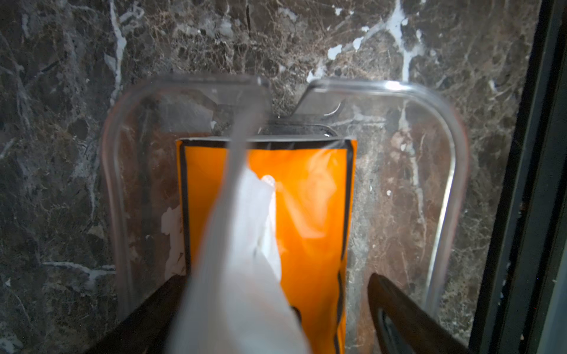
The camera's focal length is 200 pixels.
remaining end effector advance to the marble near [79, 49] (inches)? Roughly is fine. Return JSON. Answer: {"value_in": 5}
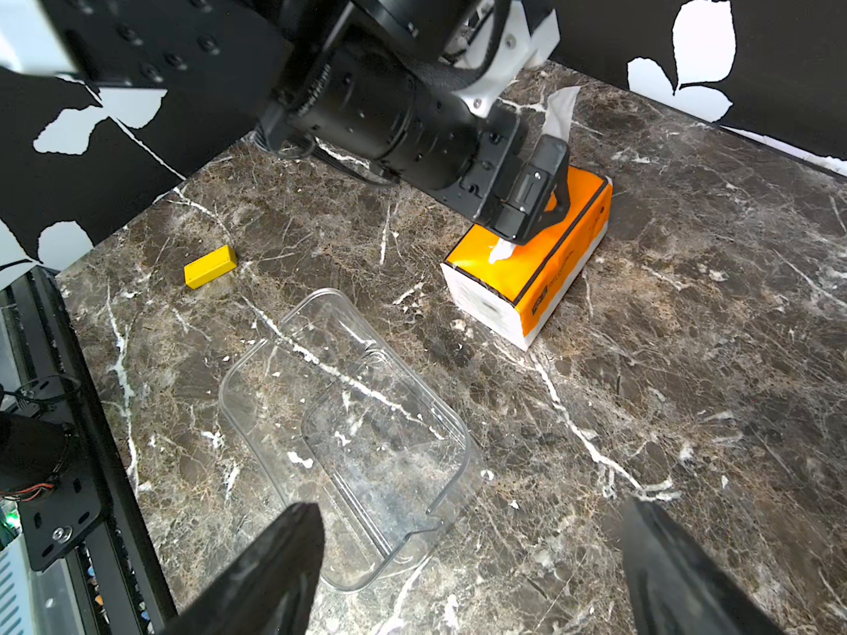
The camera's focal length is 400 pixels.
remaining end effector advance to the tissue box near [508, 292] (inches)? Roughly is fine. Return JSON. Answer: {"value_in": 9}
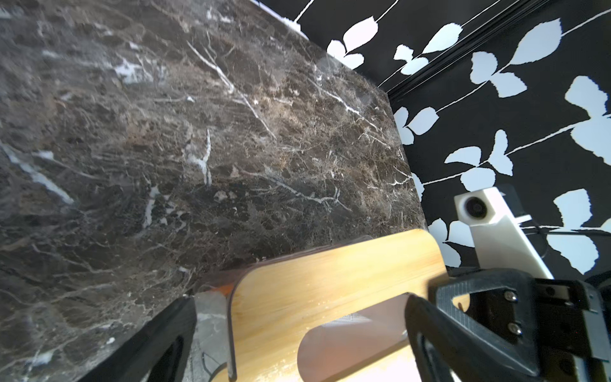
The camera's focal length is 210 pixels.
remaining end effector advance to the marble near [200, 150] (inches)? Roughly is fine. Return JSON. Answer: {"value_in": 7}
